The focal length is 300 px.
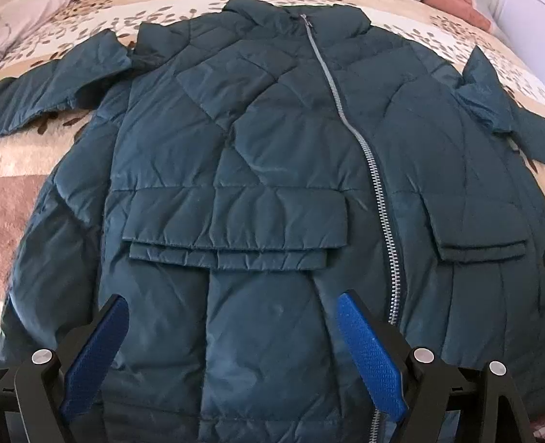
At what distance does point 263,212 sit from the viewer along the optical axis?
18.6cm

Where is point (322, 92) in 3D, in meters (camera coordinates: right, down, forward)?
(0.057, -0.136, 0.291)

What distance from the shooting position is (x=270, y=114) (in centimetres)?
23.6

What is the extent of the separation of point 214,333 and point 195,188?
9.8 centimetres

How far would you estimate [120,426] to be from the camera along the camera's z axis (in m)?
0.126

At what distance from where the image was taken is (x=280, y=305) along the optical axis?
0.547ft

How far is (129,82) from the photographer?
26.3cm

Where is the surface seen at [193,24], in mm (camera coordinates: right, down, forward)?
(-104, -287, 347)

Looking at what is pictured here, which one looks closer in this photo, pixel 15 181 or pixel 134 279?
pixel 134 279

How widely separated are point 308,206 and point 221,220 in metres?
0.056

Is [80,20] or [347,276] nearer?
[347,276]

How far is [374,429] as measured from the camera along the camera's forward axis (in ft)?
0.479

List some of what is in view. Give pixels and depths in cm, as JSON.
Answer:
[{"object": "dark teal quilted jacket", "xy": [261, 181], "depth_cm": 20.3}, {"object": "zip", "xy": [380, 200], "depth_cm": 20.5}]

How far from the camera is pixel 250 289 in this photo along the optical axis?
17.1 centimetres

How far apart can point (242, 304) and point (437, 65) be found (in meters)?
0.468

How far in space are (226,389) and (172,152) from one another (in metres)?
0.168

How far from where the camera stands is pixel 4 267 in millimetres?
181

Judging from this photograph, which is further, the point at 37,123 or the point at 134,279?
the point at 37,123
